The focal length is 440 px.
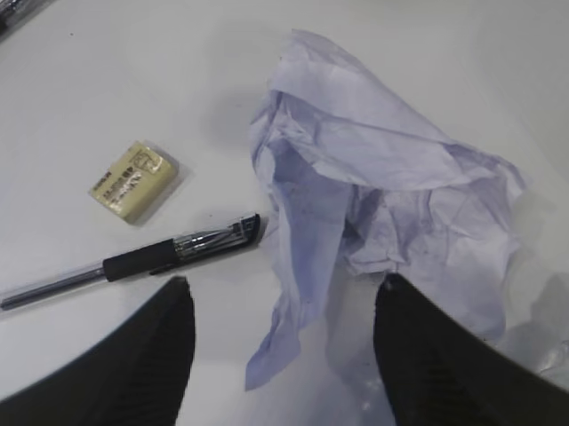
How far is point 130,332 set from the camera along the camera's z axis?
0.087 m

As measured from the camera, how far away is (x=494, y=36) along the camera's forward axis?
23.6cm

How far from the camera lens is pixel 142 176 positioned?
0.633 feet

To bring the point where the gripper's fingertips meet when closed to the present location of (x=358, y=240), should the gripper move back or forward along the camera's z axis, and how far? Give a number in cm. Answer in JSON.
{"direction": "forward", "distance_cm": 6.2}

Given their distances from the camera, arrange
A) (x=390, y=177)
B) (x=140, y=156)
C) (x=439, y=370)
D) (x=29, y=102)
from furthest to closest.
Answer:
(x=29, y=102)
(x=140, y=156)
(x=390, y=177)
(x=439, y=370)

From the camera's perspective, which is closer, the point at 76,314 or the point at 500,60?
the point at 76,314

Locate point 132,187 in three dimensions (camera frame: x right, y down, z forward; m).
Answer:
(-0.067, -0.004, 0.191)

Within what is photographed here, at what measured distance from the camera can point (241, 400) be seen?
0.570 ft

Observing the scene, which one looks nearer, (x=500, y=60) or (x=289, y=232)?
(x=289, y=232)

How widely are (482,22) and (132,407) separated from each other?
0.248 metres

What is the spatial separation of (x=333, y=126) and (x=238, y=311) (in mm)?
88

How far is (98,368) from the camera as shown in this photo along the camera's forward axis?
75mm

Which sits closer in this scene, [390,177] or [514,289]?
[390,177]

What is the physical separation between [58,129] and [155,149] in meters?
0.049

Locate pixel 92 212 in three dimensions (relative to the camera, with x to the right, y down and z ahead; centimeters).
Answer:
(-8.8, 0.7, 19.9)

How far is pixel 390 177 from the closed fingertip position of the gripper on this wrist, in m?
0.055

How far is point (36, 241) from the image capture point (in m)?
0.194

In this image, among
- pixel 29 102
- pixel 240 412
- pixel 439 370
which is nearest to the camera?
pixel 439 370

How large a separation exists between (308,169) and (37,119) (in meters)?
0.145

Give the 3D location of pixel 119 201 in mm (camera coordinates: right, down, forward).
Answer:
(-72, 2, 189)

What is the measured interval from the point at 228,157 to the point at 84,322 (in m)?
0.094

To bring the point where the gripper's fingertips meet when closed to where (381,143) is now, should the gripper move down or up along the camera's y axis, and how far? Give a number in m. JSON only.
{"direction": "up", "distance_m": 0.044}

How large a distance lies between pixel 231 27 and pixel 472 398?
21.7cm

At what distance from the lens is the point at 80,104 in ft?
0.715

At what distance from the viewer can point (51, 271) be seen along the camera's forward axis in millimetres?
190

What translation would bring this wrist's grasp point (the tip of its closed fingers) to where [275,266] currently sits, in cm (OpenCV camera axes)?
(-0.4, 0.6, 7.1)

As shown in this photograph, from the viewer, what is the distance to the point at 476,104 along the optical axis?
0.221 m
